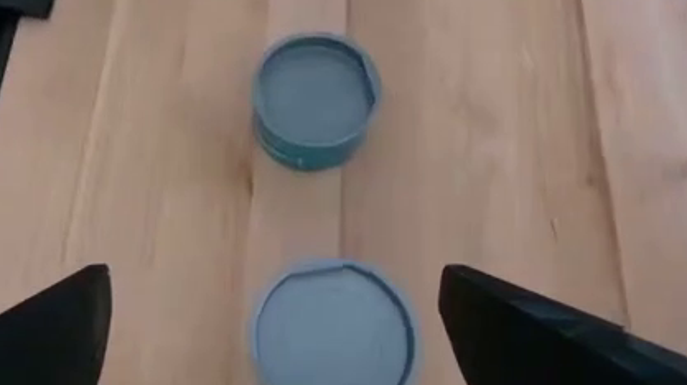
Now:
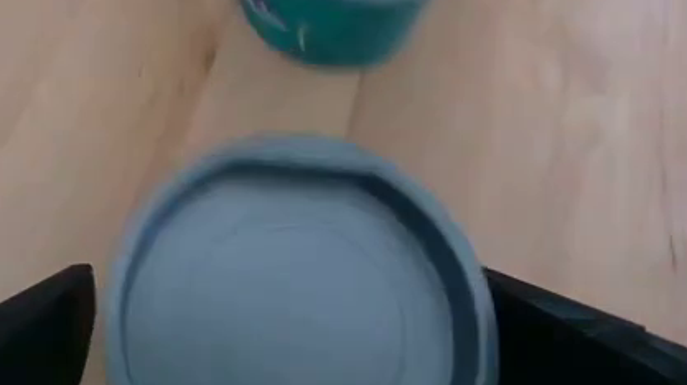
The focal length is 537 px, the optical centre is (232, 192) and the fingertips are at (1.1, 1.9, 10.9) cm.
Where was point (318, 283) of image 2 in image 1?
[339, 318]
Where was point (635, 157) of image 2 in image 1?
[522, 175]
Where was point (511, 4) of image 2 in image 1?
[427, 89]
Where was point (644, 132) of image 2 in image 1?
[527, 157]
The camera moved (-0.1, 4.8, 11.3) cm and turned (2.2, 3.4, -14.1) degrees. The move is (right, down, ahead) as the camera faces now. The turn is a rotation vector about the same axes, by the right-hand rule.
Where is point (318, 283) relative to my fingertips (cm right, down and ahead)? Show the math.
Match in image 1: (339, 318)
Lens distortion: small
Without the rotation = (339, 318) rotated by (-2.2, -3.4, 14.1) degrees = (271, 357)
Disparity in y = 357 - 283 = 74 px
Pixels from centre = 357 - 192 = 165 px
Depth = (focal length · move down - pixels from centre · move ahead) / disparity = (537 · 4.8 - 165 · 11.3) / 74 = (2577.6 - 1864.5) / 74 = 713.1 / 74 = 9.6 cm
Right of the camera = (x - centre x) · depth / focal length = (318 - 232) · 9.6 / 537 = 1.5 cm
Down from the camera = (y - centre y) · depth / focal length = (283 - 192) · 9.6 / 537 = 1.6 cm
From the fingertips = (right, down, depth) - fingertips = (1.5, 1.6, 9.6) - (1.1, 1.9, 10.9) = (0.4, -0.3, -1.3) cm
Between the fingers? yes
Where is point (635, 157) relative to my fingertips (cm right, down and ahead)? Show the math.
Match in image 1: (522, 175)
Lens distortion: small
Without the rotation = (522, 175) rotated by (-2.2, -3.4, 14.1) degrees = (476, 261)
Disparity in x = 476 - 635 = -159 px
Pixels from centre = 476 - 232 = 244 px
Depth = (focal length · move right - pixels from centre · move ahead) / disparity = (537 · (-0.1) - 244 · 11.3) / (-159) = (-53.7 - 2757.2) / (-159) = -2810.9 / (-159) = 17.7 cm
Right of the camera = (x - centre x) · depth / focal length = (635 - 232) · 17.7 / 537 = 13.3 cm
Down from the camera = (y - centre y) · depth / focal length = (157 - 192) · 17.7 / 537 = -1.2 cm
From the fingertips = (right, down, depth) - fingertips = (13.3, -1.2, 17.7) - (1.1, 1.9, 10.9) = (12.2, -3.1, 6.8) cm
Between the fingers? no
